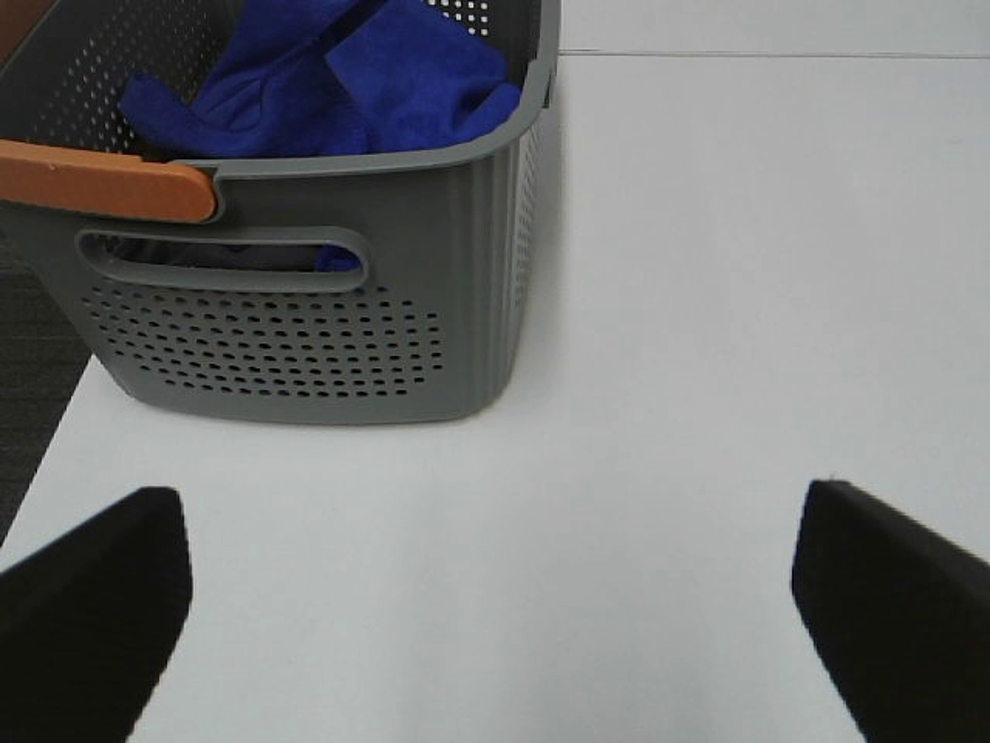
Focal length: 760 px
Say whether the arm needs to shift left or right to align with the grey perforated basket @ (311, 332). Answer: left
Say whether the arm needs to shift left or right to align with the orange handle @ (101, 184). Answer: left
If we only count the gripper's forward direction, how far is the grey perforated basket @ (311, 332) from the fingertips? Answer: 9.2 in
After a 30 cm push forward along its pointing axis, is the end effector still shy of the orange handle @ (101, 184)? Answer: nope
